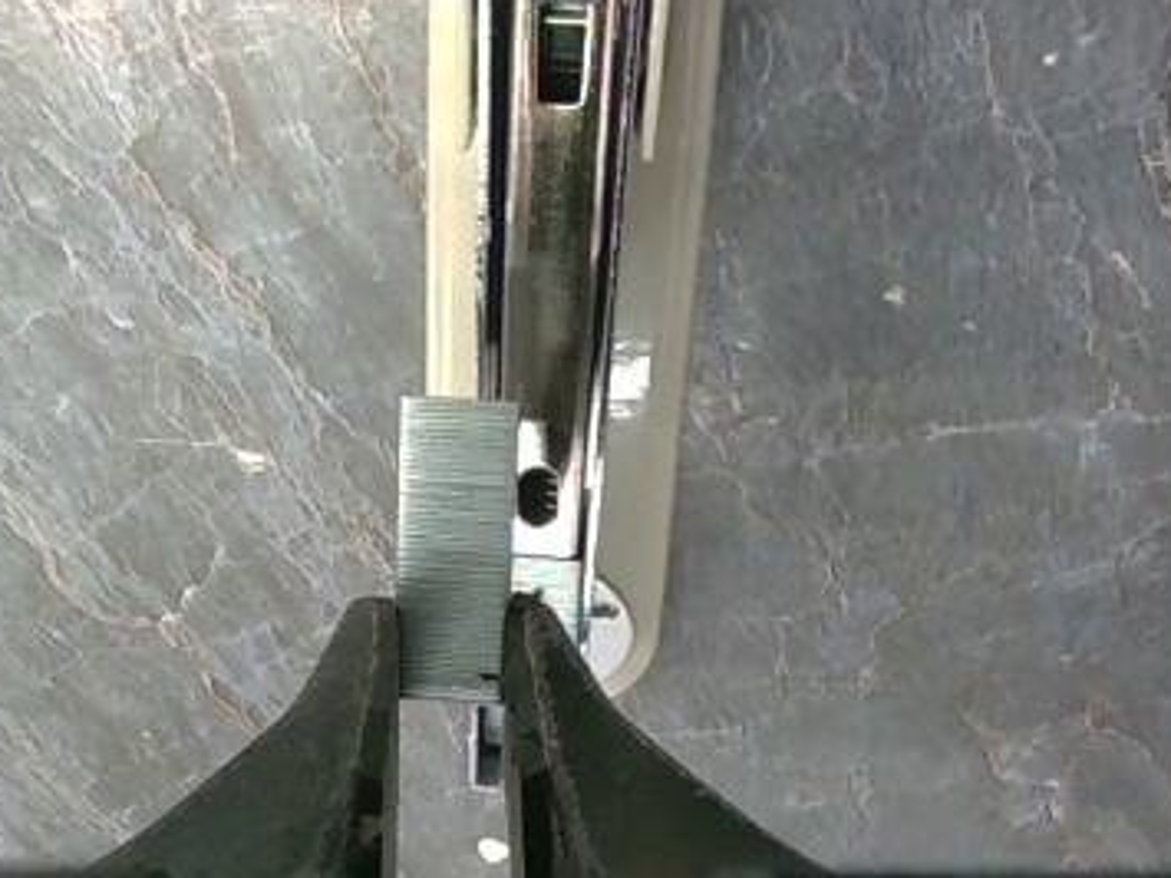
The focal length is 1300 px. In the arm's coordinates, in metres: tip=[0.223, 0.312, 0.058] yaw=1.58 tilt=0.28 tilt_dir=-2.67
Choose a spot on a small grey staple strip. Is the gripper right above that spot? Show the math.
Small grey staple strip: pixel (453, 443)
Going straight down, the gripper lands at: (453, 622)
Error right in the image: about 0.001 m
Error up in the image: about 0.026 m
Image right, in the arm's axes = (cos(yaw), sin(yaw)) = (cos(1.58), sin(1.58)) = (-0.009, 1.000)
Image up, in the arm's axes = (-sin(yaw), cos(yaw)) = (-1.000, -0.009)
Move = error right * image right + error up * image up = 0.001 * (-0.009, 1.000) + 0.026 * (-1.000, -0.009) = (-0.026, 0.001) m
Target = tip + move = (0.223, 0.312) + (-0.026, 0.001) = (0.197, 0.313) m
Length of the move = sqrt((-0.026)^2 + 0.001^2) = 0.026 m
Lined up (within 0.02 m)? 0.026 >= 0.02, so no
